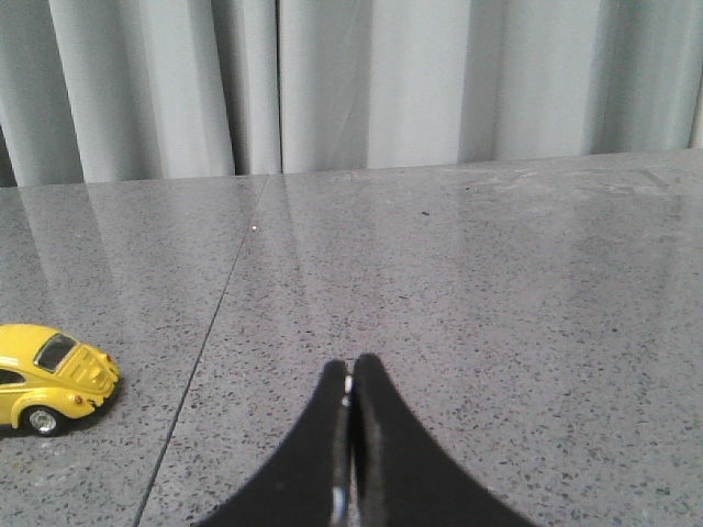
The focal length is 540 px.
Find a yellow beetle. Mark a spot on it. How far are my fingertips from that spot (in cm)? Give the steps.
Where the fingertips would meet: pixel (362, 399), depth ≈ 11.7 cm
Yellow beetle: pixel (57, 378), depth ≈ 24.8 cm
Forward = object depth − fingertip depth = 24.8 − 11.7 = 13.1 cm
Right of the fingertips ≈ -13.5 cm
Down from the fingertips ≈ 2.6 cm
Total distance = √(forward² + right² + down²) = √(13.1² + (-13.5)² + 2.6²) = 19.0 cm
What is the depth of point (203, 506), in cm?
20.7
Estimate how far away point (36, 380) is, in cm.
24.5
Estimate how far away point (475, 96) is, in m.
0.666
